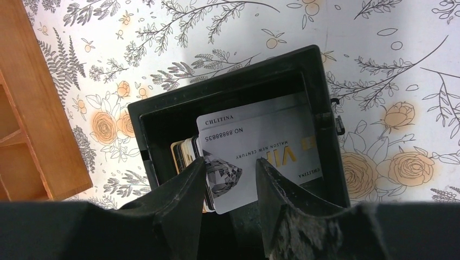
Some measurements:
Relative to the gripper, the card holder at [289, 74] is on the right.
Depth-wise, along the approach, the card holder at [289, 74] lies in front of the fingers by 1.8 cm.
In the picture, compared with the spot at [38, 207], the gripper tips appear higher.
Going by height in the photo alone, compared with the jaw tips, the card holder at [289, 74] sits higher.
